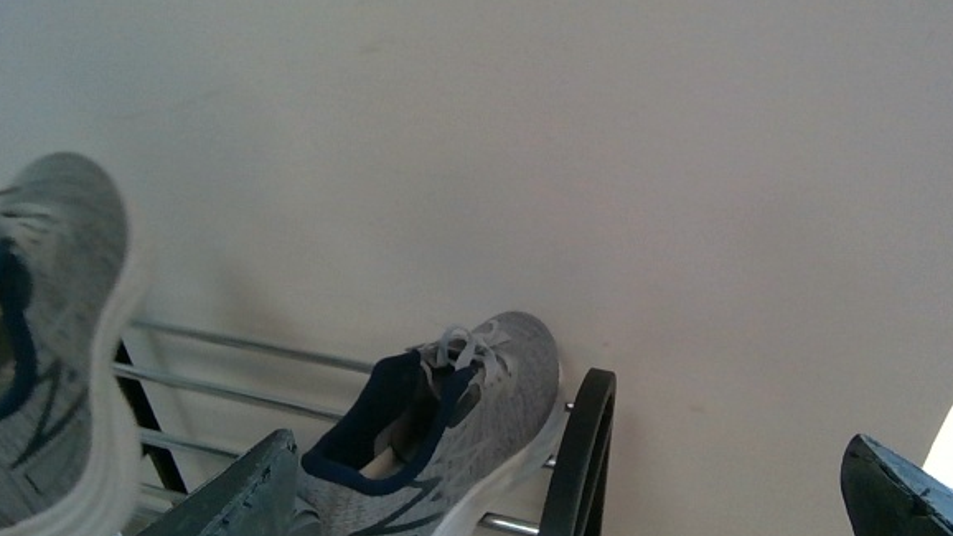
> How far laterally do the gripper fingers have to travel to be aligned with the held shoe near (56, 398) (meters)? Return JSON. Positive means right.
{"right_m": -0.236}
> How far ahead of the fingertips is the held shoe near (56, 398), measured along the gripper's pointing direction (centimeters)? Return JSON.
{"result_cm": 17.9}
